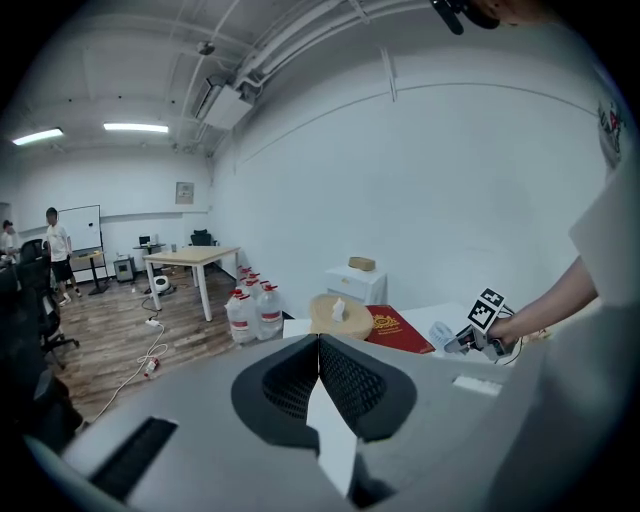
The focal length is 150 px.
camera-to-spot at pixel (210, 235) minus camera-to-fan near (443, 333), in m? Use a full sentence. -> The depth of the spot at pixel (210, 235) minus the depth of the fan near (443, 333) comes out to 3.074m.
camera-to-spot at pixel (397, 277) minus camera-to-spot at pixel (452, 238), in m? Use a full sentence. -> The depth of the spot at pixel (397, 277) minus the depth of the spot at pixel (452, 238) comes out to 0.235m.
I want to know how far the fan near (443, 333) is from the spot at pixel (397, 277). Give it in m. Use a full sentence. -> From the fan near (443, 333) to the spot at pixel (397, 277) it is 0.587m.
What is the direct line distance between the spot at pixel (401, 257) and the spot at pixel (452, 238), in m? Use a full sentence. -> The distance separating the spot at pixel (401, 257) and the spot at pixel (452, 238) is roughly 0.326m.
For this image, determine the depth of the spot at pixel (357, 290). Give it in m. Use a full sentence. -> The spot at pixel (357, 290) lies at roughly 0.797m from the camera.
